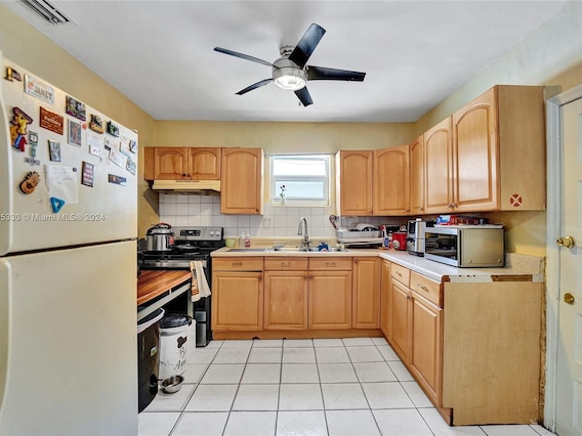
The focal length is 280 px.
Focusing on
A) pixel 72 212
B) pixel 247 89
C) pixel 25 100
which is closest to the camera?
pixel 25 100

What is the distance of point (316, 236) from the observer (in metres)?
3.47

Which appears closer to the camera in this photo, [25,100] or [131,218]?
[25,100]

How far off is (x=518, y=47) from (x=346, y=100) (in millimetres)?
1405

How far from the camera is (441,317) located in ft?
5.45

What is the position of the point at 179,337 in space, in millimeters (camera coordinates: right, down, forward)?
(-849, 919, 2150)

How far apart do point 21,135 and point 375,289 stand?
276 cm

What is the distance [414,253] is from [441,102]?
1.60 m

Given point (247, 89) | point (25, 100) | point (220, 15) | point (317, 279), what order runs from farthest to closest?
point (317, 279)
point (247, 89)
point (220, 15)
point (25, 100)

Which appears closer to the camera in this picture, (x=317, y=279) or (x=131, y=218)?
(x=131, y=218)

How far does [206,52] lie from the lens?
208cm

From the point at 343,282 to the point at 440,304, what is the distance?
1220 mm

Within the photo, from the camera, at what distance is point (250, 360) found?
2.42 meters

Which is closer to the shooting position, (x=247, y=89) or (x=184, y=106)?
(x=247, y=89)

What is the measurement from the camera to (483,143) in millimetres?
1776

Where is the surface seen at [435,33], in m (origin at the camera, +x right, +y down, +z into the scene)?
(0.97, -1.24, 1.80)

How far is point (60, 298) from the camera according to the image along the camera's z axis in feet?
3.25

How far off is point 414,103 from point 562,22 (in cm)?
137

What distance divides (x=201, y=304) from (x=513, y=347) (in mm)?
2537

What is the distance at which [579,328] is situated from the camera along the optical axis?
1.46 m

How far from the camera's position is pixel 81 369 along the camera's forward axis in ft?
3.58

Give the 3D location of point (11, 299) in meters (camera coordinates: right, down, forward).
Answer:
(-0.79, 0.23, 0.81)

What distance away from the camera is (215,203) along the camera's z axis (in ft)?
11.5
